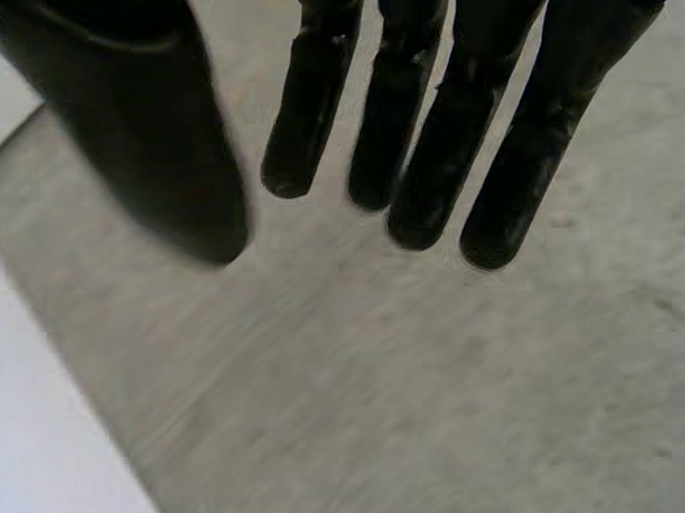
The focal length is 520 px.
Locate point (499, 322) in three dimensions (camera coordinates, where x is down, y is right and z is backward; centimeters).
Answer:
(7.2, 17.2, -56.5)

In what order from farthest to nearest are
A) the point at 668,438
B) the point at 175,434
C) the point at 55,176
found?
the point at 55,176 → the point at 175,434 → the point at 668,438

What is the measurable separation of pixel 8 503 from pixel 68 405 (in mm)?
191

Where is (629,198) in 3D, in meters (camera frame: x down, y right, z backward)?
(-0.064, 0.317, -0.570)

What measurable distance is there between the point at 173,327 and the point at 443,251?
1.177 feet

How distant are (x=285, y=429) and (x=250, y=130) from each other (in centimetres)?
41.1

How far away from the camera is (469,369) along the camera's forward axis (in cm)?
55.8

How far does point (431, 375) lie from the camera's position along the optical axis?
566 millimetres

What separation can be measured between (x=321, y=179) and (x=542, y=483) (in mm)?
435

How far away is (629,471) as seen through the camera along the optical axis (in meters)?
0.491

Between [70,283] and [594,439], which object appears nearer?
[594,439]

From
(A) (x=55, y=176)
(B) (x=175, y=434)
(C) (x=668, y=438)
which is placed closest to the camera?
(C) (x=668, y=438)

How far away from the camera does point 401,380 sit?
0.573 m

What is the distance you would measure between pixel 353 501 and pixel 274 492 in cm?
9.2

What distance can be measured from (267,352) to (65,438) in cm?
24.7

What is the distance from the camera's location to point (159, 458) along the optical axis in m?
0.618

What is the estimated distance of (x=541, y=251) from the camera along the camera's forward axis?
57.7 centimetres

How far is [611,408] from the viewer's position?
0.512 meters

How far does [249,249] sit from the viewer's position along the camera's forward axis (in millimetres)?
674

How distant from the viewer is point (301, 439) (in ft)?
1.908

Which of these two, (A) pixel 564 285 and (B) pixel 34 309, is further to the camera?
(B) pixel 34 309

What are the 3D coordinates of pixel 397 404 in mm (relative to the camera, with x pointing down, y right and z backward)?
(164, 61, -566)

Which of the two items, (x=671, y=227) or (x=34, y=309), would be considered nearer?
(x=671, y=227)
